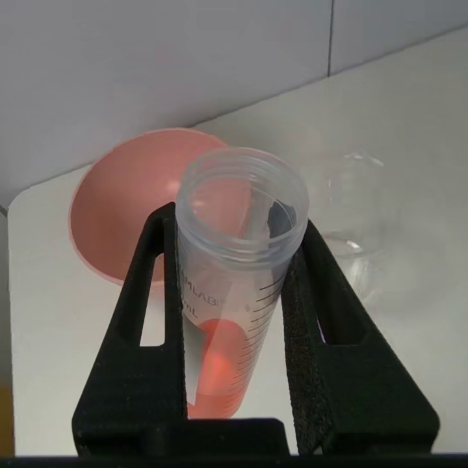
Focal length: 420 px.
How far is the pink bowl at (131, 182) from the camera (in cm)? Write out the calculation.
True size ≈ 13.9 cm
Edge pixels: (81, 258), (179, 128)
Apparent size = √((179 - 81)² + (258 - 128)²) = 163 px
Distance = focal length · true size / apparent size = 420 · 13.9 / 163 = 35.8 cm
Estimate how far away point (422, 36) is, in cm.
44.8
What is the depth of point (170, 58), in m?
0.39
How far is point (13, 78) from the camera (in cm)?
36.5
